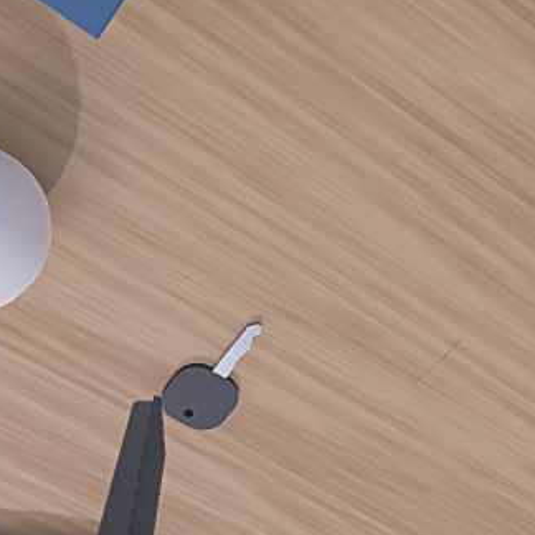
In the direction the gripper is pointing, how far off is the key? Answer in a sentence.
Depth-wise, along the approach, the key lies in front of the fingers by 19.8 centimetres.
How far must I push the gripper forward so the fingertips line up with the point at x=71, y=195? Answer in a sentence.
Counting only the direction the gripper points, the point at x=71, y=195 is ahead of the jaw tips by 20.1 centimetres.
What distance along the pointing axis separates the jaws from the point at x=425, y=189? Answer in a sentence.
The approach-axis offset between the TCP and the point at x=425, y=189 is 20.4 centimetres.
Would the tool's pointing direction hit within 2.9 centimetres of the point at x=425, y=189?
nope
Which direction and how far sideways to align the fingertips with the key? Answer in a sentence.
The lateral move that lines the hand up with the key is 4.1 centimetres left.
